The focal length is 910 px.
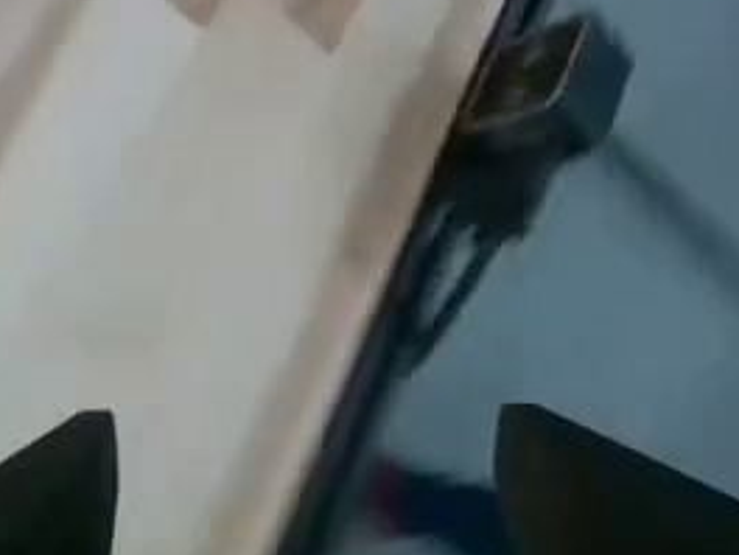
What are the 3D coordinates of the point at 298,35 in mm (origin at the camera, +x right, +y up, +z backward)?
(-26, 85, -319)

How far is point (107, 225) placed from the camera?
262mm

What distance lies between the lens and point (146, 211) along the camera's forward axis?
0.27m

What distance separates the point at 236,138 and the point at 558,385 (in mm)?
1377

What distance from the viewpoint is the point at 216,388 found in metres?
0.28

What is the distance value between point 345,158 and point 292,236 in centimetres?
3.8

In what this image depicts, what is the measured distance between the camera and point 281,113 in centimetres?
30.9

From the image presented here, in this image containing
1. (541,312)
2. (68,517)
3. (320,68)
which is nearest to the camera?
(68,517)

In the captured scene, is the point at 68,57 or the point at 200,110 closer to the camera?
the point at 68,57

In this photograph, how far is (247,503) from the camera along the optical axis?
27.5 centimetres

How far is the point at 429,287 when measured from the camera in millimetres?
335

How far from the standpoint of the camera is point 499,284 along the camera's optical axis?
5.120 ft

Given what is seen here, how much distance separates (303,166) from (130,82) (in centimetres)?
6.6

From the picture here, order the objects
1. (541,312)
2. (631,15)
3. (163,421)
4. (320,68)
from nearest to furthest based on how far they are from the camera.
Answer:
(163,421) < (320,68) < (541,312) < (631,15)

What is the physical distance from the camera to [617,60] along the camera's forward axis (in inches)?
12.93

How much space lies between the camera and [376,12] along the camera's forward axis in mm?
343

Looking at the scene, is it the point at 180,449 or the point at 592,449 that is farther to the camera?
the point at 180,449

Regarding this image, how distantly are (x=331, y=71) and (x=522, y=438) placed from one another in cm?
24.1

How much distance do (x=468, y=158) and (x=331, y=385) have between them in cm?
10.1

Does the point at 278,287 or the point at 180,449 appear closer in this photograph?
the point at 180,449

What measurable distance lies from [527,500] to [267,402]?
193mm

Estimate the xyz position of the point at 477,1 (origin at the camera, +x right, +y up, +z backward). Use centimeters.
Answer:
(4.1, 11.1, -37.7)

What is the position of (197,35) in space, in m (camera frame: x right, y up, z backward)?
(-0.057, 0.079, -0.293)
